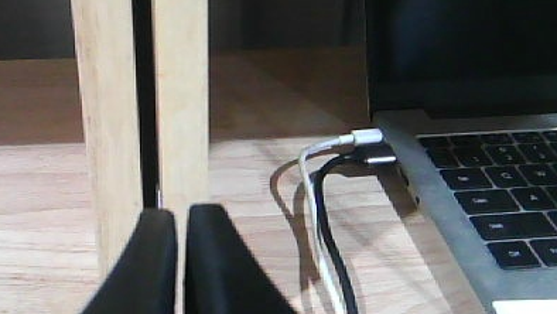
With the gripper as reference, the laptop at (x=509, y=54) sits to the right.
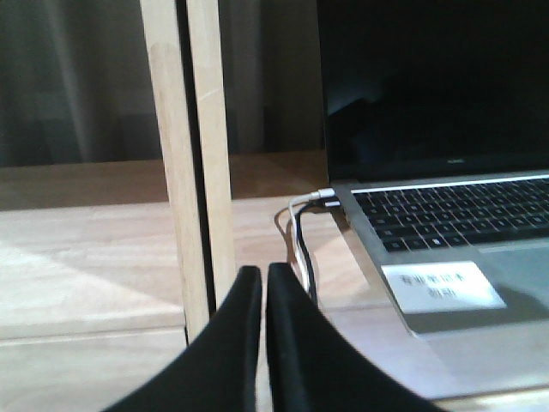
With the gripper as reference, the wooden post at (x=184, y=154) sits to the left.
